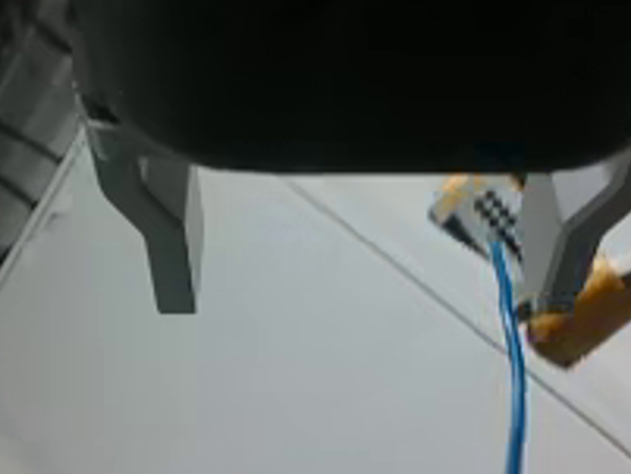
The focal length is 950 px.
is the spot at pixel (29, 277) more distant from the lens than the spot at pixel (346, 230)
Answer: yep
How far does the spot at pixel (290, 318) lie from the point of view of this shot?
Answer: 4.5 feet
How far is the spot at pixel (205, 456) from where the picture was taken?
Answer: 4.6 feet
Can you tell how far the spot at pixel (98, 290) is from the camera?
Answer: 5.1 feet
